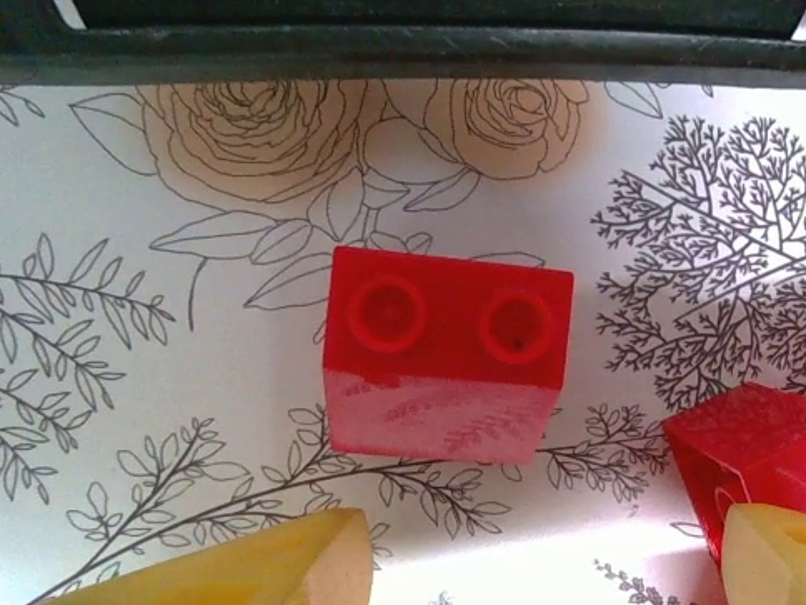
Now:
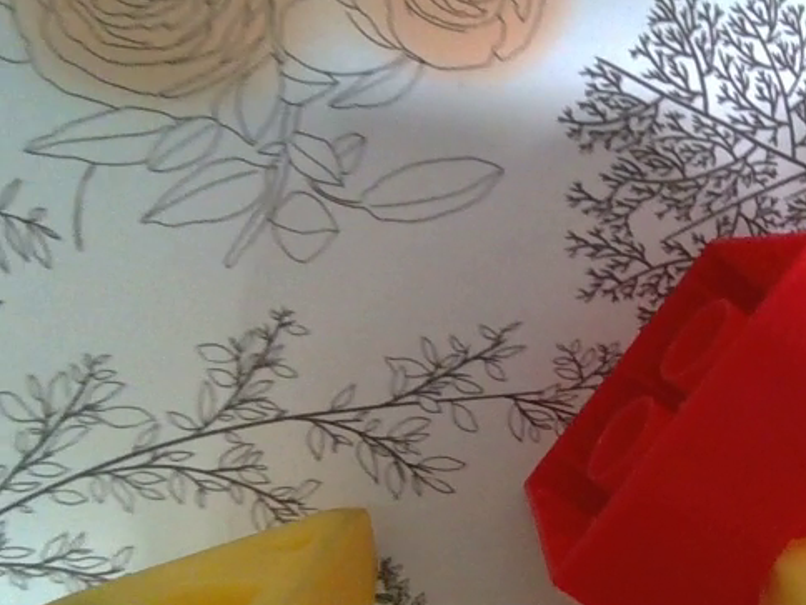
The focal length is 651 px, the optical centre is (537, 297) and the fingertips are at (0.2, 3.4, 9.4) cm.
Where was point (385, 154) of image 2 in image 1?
[447, 249]
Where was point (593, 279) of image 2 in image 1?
[618, 352]
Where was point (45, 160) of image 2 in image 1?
[166, 255]
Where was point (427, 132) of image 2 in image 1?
[482, 231]
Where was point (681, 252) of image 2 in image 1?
[690, 329]
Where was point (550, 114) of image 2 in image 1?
[584, 216]
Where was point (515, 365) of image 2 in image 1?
[553, 425]
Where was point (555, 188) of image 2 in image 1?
[588, 277]
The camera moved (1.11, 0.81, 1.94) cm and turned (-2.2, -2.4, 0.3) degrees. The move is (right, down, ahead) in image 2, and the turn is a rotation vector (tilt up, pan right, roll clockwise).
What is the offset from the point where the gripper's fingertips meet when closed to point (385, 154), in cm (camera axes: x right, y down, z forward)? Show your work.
Same point in image 1: (447, 249)
Lens distortion: small
With the camera's turn undone = (447, 249) rotated by (2.2, 2.4, -0.3) degrees = (474, 224)
Disparity in x = 474 - 385 = 89 px
Pixels from centre = 474 - 537 = -63 px
Depth = (focal length × move right - pixels from centre × move ahead) / disparity = (651 × 1.11 - (-63) × 1.94) / 89 = (722.61 - (-122.22)) / 89 = 844.83 / 89 = 9.5 cm
Right of the camera = (x - centre x) × depth / focal length = (385 - 537) × 9.5 / 651 = -2.2 cm
Down from the camera = (y - centre y) × depth / focal length = (154 - 297) × 9.5 / 651 = -2.1 cm
Offset = (right, down, depth) - fingertips = (-2.2, -2.1, 9.5) - (0.2, 3.4, 9.4) = (-2.4, -5.5, 0.1) cm
Would the fingertips close on that exact spot? no
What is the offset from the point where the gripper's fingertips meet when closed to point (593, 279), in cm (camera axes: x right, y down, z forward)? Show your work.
Same point in image 1: (618, 352)
Lens distortion: small
With the camera's turn undone = (618, 352) rotated by (2.2, 2.4, -0.3) degrees = (646, 327)
Disparity in x = 646 - 593 = 53 px
Pixels from centre = 646 - 537 = 109 px
Depth = (focal length × move right - pixels from centre × move ahead) / disparity = (651 × 1.11 - 109 × 1.94) / 53 = (722.61 - 211.46) / 53 = 511.15 / 53 = 9.6 cm
Right of the camera = (x - centre x) × depth / focal length = (593 - 537) × 9.6 / 651 = 0.8 cm
Down from the camera = (y - centre y) × depth / focal length = (279 - 297) × 9.6 / 651 = -0.3 cm
Offset = (right, down, depth) - fingertips = (0.8, -0.3, 9.6) - (0.2, 3.4, 9.4) = (0.6, -3.7, 0.2) cm
Would the fingertips close on that exact spot? no
